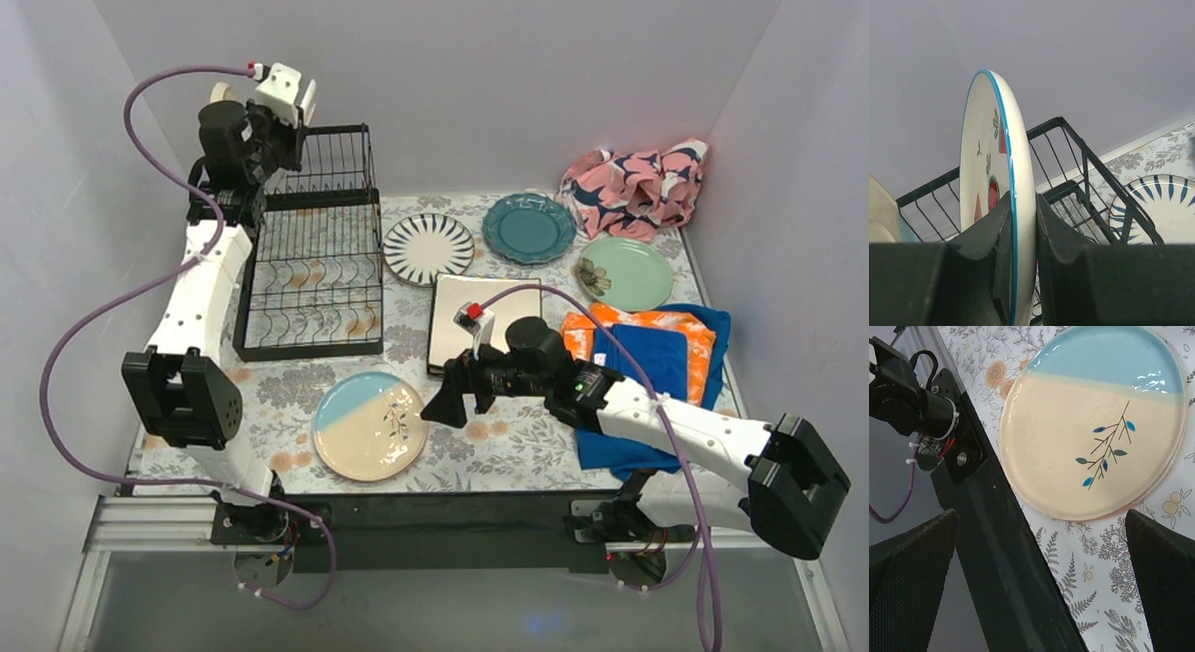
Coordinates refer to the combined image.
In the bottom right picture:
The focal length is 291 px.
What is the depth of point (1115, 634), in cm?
26.3
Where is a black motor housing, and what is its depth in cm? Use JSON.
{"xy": [918, 409], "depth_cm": 36.1}
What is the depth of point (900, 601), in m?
0.089
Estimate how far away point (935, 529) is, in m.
0.118
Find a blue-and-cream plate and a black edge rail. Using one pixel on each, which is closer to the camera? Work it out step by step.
Blue-and-cream plate: at (1095, 419), depth ≈ 29.0 cm
Black edge rail: at (1006, 578), depth ≈ 34.4 cm
Compare the depths: 29.0 < 34.4
Closer to the camera: blue-and-cream plate
